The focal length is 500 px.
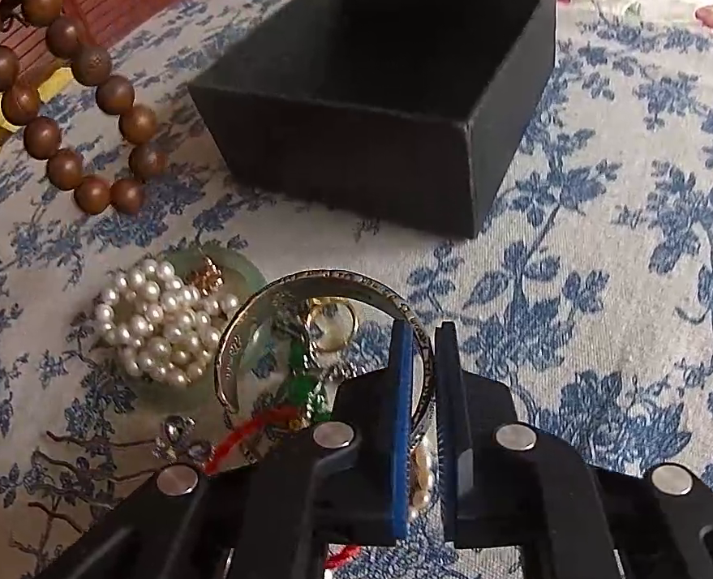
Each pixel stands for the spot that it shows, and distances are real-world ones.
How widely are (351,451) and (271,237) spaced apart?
144mm

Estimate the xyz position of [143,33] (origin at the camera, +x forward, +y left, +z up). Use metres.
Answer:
(0.410, 0.217, 0.237)

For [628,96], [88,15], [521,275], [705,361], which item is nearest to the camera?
[705,361]

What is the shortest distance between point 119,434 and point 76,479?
29 mm

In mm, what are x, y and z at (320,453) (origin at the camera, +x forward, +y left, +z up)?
(81, 6, -28)

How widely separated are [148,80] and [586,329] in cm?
34.5

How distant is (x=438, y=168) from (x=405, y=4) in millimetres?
138

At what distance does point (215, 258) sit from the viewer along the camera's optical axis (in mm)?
208

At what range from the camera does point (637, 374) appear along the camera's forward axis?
0.14 meters

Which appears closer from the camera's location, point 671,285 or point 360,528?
point 360,528

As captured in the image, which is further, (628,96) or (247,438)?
(628,96)

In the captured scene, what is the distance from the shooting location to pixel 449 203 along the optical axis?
0.564 feet

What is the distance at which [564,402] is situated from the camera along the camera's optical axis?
0.474ft

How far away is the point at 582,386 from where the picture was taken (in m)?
0.14

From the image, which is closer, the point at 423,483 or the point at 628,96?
the point at 423,483

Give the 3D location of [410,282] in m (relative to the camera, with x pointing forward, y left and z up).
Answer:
(0.184, -0.020, 0.002)

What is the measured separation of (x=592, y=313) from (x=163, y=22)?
1.511 ft

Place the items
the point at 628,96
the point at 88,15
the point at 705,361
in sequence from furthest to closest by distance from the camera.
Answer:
the point at 88,15 → the point at 628,96 → the point at 705,361

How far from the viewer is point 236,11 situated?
378 millimetres

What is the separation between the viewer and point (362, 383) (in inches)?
3.90

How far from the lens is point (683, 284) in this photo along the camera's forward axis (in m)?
0.15

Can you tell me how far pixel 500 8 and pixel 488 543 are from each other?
0.23m

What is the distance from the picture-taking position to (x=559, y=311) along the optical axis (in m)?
0.16
